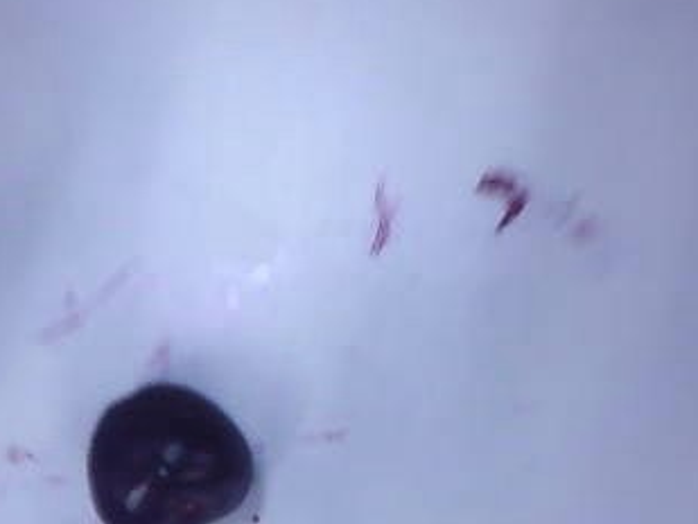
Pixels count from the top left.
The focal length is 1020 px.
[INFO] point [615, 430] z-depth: 19.5 cm
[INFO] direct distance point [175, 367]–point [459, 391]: 5.5 cm
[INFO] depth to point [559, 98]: 21.0 cm
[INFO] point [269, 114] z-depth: 21.0 cm
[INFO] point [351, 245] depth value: 20.4 cm
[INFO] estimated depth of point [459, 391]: 19.7 cm
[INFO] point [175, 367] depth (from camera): 19.9 cm
